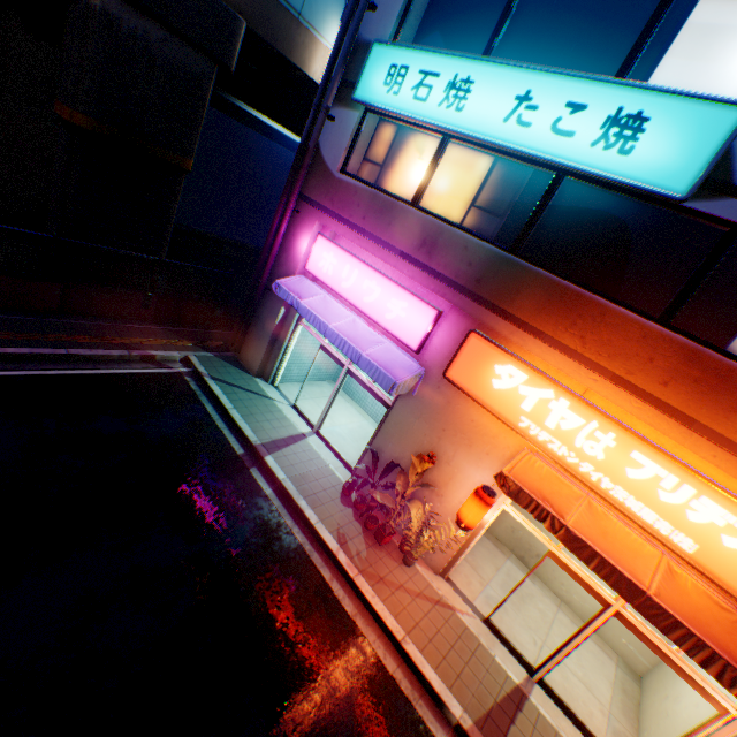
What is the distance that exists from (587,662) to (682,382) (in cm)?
697

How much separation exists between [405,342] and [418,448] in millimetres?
2528

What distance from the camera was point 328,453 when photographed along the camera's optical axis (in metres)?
10.6

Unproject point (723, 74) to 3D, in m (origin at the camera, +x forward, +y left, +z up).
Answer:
(5.67, -5.47, 4.53)

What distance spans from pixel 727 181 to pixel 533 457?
200 inches

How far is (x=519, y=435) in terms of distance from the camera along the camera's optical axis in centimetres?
710

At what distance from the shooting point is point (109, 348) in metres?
10.2

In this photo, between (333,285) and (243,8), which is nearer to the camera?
(333,285)

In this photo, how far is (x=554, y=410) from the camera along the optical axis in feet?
22.1

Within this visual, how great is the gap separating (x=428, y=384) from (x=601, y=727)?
738cm

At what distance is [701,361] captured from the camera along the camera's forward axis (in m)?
5.41

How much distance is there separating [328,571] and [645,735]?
678cm

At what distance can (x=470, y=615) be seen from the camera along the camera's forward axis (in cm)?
795

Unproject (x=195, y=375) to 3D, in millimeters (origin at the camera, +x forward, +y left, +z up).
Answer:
(11211, 5273, -228)

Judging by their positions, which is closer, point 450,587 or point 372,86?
point 450,587

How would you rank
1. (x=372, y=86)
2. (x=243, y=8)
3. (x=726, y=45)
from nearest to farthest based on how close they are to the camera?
(x=726, y=45), (x=372, y=86), (x=243, y=8)

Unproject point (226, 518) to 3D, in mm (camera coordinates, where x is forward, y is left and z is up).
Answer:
(7547, 2913, -3078)

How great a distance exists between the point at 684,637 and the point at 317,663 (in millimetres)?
5423

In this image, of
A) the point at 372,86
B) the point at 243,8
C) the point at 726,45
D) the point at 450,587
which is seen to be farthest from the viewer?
the point at 243,8

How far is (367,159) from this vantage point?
10008mm

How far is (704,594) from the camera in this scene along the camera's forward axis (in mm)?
5531

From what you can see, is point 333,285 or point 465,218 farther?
point 333,285

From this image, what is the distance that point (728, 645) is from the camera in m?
5.09
